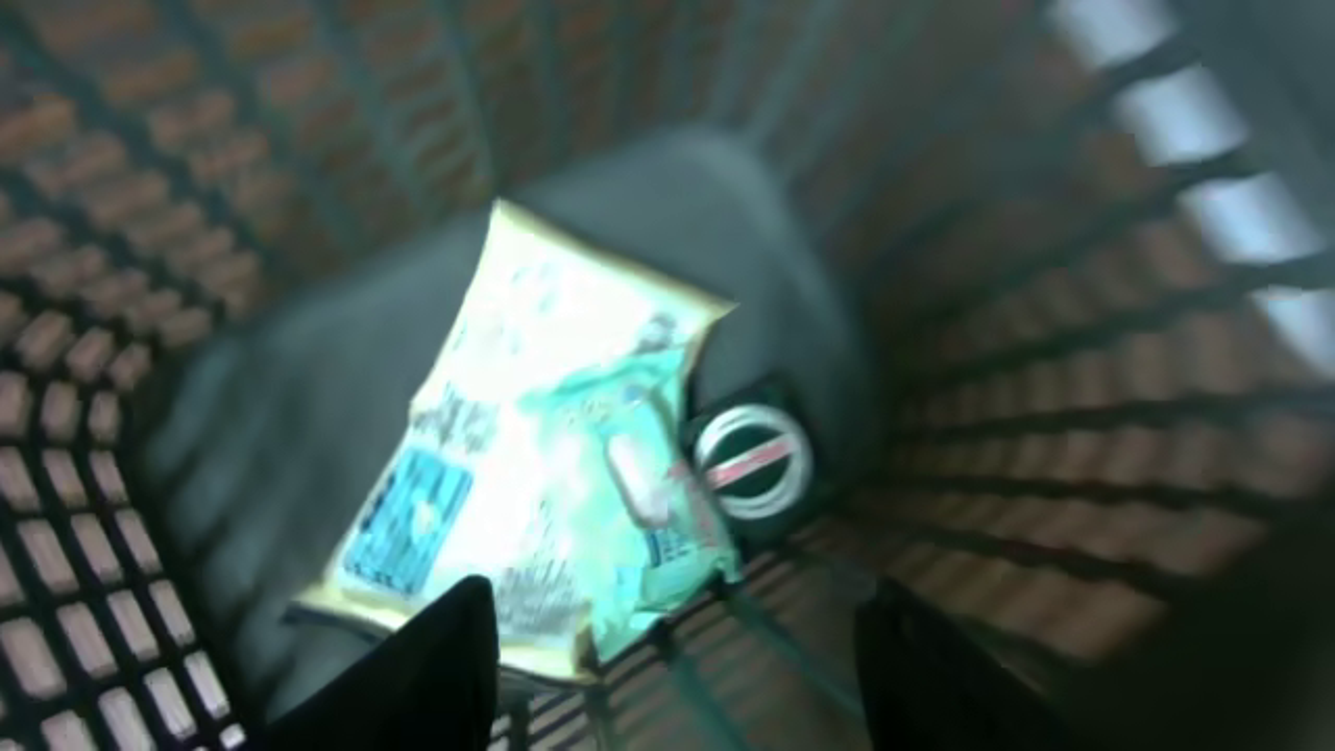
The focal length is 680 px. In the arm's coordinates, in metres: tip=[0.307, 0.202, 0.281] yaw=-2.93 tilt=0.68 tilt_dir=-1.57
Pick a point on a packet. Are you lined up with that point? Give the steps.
Packet: pixel (522, 451)
Where the gripper would land if lowered vertically: (591, 549)
Offset right in the picture ~ -0.033 m
Offset up in the picture ~ 0.043 m
Picture right, in the arm's axes = (cos(yaw), sin(yaw)) = (cos(-2.93), sin(-2.93)) = (-0.978, -0.210)
Picture up, in the arm's axes = (-sin(yaw), cos(yaw)) = (0.210, -0.978)
Move = offset right * picture right + offset up * picture up = -0.033 * (-0.978, -0.210) + 0.043 * (0.210, -0.978) = (0.041, -0.035) m
New position = tip + move = (0.307, 0.202) + (0.041, -0.035) = (0.348, 0.167) m
Length of the move = sqrt(0.041**2 + (-0.035)**2) = 0.054 m
Lined up (within 0.02 m)? 0.054 >= 0.02, so no
